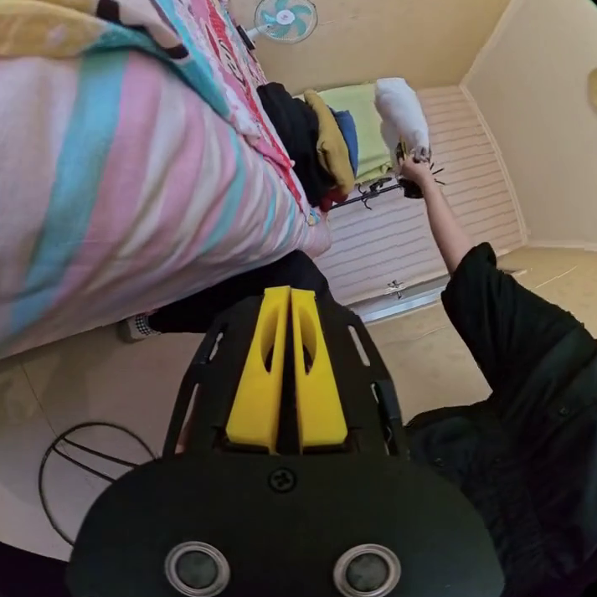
What depth does the camera see the spot at (410, 262) at? 291 centimeters
What's the depth of the spot at (348, 239) in this frame? 298 centimeters
From this vantage point, how far off is the spot at (468, 223)? 265 centimeters
Depth reading at the spot at (471, 148)? 239 centimeters
